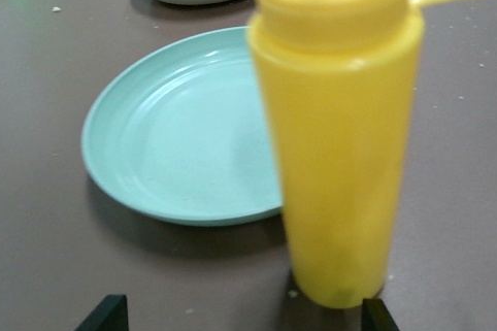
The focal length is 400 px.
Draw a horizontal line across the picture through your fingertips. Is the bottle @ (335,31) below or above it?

Above

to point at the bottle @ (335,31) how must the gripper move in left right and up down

Right 0.024 meters, up 0.097 meters

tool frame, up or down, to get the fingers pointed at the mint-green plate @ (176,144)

Up

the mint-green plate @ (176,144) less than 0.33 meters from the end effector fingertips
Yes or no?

Yes

